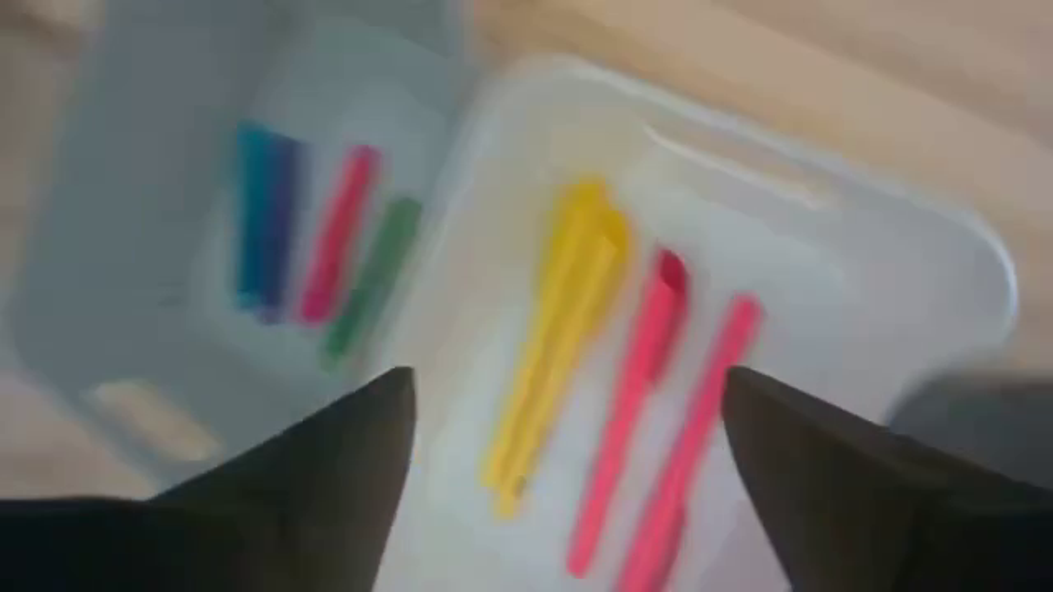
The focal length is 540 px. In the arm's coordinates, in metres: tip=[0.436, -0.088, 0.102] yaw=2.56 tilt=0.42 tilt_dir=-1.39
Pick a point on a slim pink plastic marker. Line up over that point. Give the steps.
Slim pink plastic marker: at (660, 318)
Going straight down, the gripper lands at: (631, 331)
Error right in the picture ≈ 0.011 m
Error up in the picture ≈ 0.006 m
Picture right, in the arm's axes = (cos(yaw), sin(yaw)) = (cos(2.56), sin(2.56)) = (-0.836, 0.549)
Picture up, in the arm's axes = (-sin(yaw), cos(yaw)) = (-0.549, -0.836)
Move = error right × picture right + error up × picture up = 0.011 × (-0.836, 0.549) + 0.006 × (-0.549, -0.836) = (-0.012, 0.001) m
Target = tip + move = (0.436, -0.088) + (-0.012, 0.001) = (0.424, -0.087) m
Distance to move = √((-0.012)² + 0.001²) = 0.012 m
Lined up before the move (within 0.02 m)? 0.012 < 0.02, so yes
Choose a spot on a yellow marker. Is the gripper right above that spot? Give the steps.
Yellow marker: at (598, 272)
Going straight down, the gripper lands at: (631, 331)
Error right in the picture ≈ -0.014 m
Error up in the picture ≈ 0.024 m
Picture right, in the arm's axes = (cos(yaw), sin(yaw)) = (cos(2.56), sin(2.56)) = (-0.836, 0.549)
Picture up, in the arm's axes = (-sin(yaw), cos(yaw)) = (-0.549, -0.836)
Move = error right × picture right + error up × picture up = -0.014 × (-0.836, 0.549) + 0.024 × (-0.549, -0.836) = (-0.001, -0.028) m
Target = tip + move = (0.436, -0.088) + (-0.001, -0.028) = (0.435, -0.116) m
Distance to move = √((-0.001)² + (-0.028)²) = 0.028 m
Lined up (within 0.02 m)? 0.028 ≥ 0.02, so no
